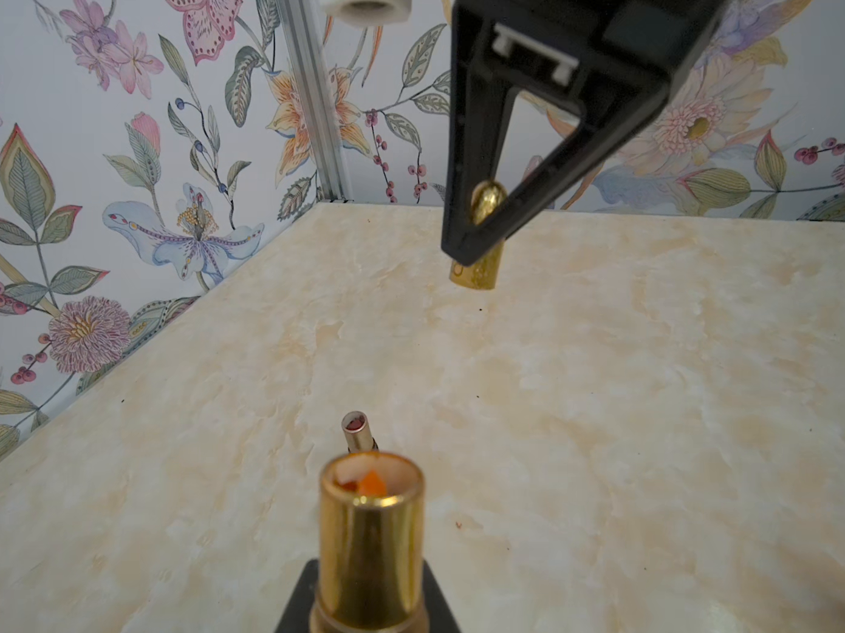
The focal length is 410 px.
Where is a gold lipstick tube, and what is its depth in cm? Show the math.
Location: (367, 620)
Edges: (317, 587), (421, 587)
Apparent span = 421 − 317 = 104 px
Physical span ≈ 1.6 cm
Distance = focal length × physical span / apparent span = 410 × 1.6 / 104 = 6.3 cm
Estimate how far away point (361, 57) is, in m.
0.621
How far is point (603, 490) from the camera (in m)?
0.259
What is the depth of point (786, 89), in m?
0.424
